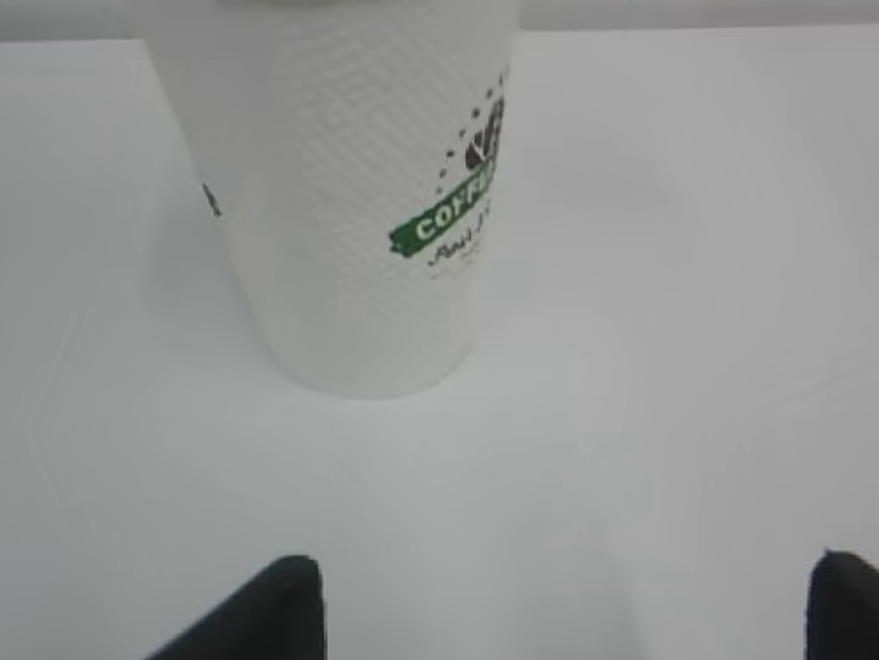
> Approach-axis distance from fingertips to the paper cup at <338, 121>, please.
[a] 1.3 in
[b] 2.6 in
[b] 2.6 in
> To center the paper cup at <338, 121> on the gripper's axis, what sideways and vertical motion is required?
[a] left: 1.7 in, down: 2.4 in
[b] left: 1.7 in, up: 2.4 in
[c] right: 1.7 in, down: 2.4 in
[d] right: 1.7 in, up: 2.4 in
[b] left: 1.7 in, up: 2.4 in
